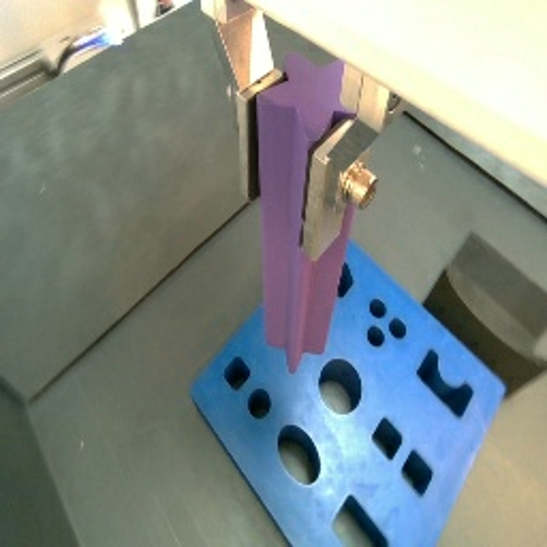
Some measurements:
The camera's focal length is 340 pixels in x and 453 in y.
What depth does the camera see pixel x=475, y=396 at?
0.336 metres
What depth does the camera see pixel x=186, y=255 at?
0.461 metres
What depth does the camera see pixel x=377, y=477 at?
0.306 metres
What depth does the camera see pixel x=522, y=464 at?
0.356 metres
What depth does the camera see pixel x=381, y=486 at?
0.302 metres
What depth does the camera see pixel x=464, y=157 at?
0.544 metres
